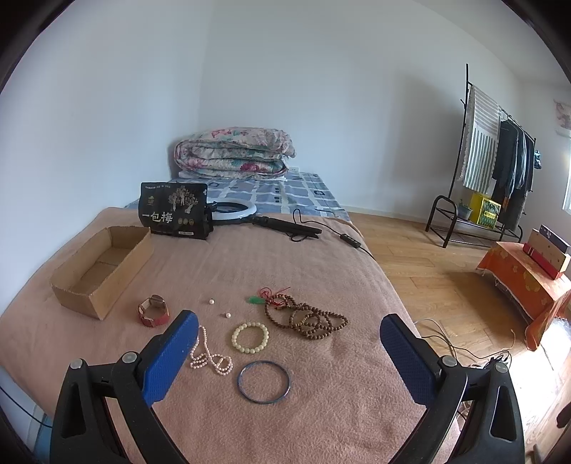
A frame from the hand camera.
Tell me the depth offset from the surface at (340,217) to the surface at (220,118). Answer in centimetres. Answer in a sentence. With the surface at (340,217) set to zero depth, the surface at (220,118) sits at 63.6 cm.
